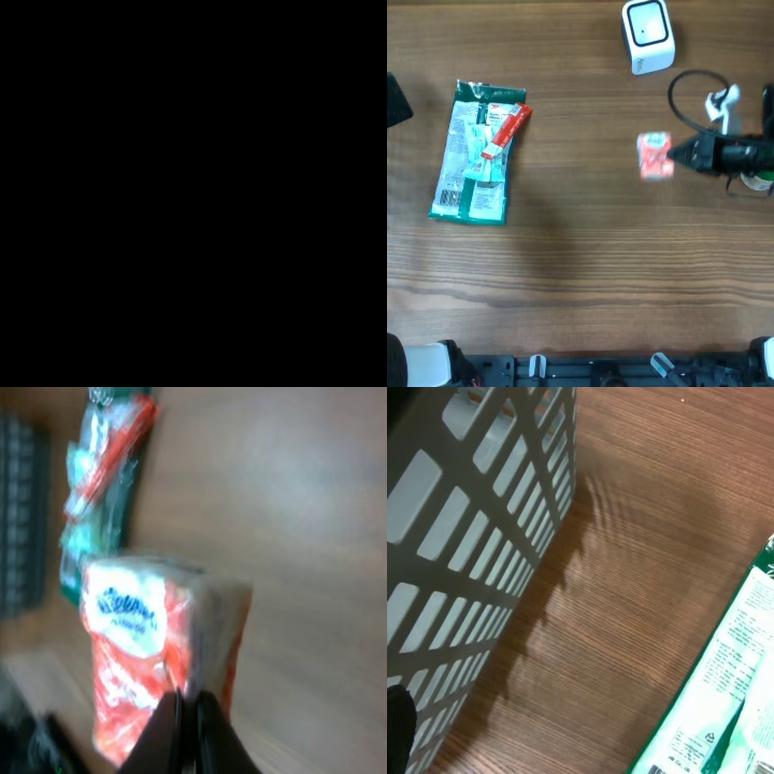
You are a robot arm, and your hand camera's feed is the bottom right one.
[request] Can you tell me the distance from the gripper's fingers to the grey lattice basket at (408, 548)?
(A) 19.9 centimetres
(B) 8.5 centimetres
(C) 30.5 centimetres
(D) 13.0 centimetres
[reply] (B)
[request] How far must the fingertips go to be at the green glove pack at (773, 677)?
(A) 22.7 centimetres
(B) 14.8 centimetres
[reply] (A)
